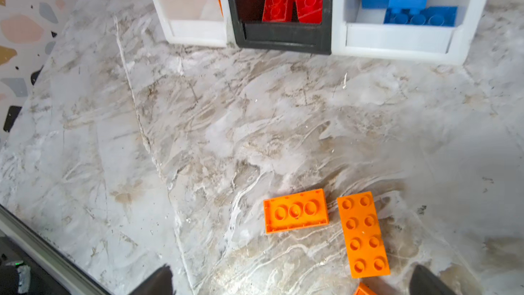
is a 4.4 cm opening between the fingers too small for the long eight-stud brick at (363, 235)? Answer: No
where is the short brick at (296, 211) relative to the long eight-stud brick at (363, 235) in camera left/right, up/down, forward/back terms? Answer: Left: 5.7 cm, up: 1.0 cm, forward: 3.4 cm
